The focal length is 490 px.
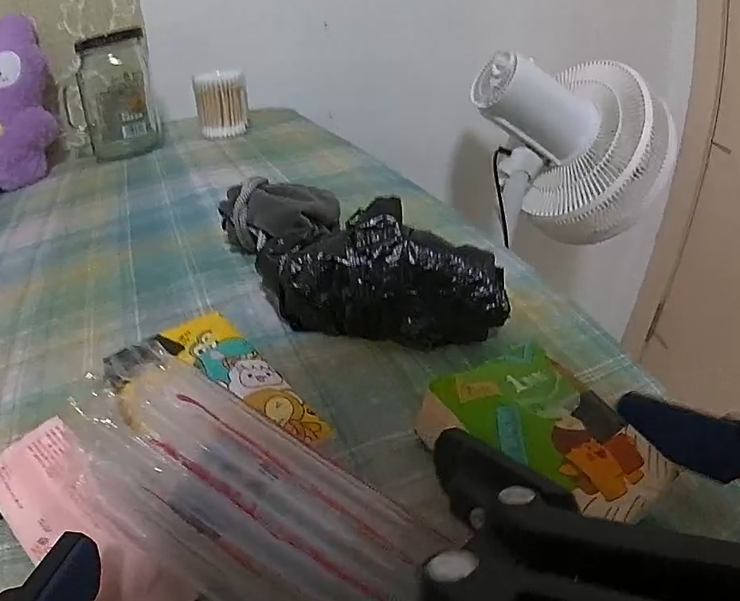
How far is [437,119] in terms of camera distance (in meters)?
0.727

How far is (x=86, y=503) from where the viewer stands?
0.118 m

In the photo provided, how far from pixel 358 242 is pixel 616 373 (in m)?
0.123

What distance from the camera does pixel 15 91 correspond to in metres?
0.384

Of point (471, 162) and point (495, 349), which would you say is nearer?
point (495, 349)

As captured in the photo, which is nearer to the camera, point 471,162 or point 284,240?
point 284,240

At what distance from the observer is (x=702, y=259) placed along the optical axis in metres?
0.939

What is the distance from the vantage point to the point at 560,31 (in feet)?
2.362

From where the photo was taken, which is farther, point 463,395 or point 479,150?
point 479,150

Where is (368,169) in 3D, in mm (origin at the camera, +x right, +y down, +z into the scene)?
(1, -107, 389)

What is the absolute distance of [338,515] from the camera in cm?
9.8

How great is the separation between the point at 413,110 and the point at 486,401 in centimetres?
64.7

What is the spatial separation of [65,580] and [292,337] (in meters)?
0.139

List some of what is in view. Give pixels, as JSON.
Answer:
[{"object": "pink pack", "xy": [79, 527]}]

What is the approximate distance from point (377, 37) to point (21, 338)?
23.75 inches

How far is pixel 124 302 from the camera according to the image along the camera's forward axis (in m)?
0.224

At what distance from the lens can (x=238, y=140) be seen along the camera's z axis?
0.477 m

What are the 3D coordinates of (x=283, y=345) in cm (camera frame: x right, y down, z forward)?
(-3.5, 1.8, 19.9)
